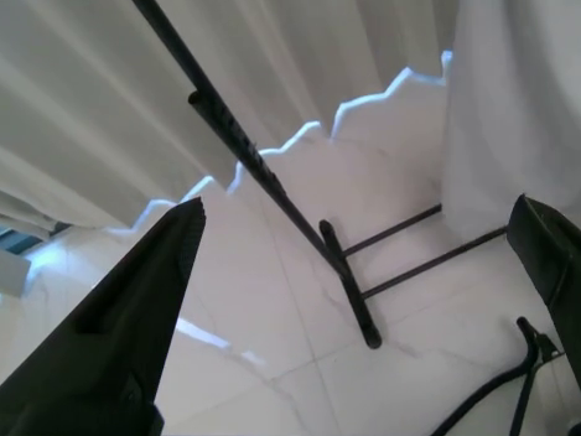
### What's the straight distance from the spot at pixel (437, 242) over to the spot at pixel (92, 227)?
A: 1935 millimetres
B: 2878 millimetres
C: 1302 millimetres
C: 1302 millimetres

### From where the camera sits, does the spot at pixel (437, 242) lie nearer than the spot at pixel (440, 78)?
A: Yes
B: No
A: Yes

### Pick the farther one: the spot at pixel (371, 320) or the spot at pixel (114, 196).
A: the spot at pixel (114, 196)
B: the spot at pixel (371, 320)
A: the spot at pixel (114, 196)

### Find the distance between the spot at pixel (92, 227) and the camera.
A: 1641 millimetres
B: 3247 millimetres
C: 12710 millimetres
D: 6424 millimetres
A: 1641 millimetres

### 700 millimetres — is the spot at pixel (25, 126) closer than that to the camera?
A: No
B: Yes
A: No

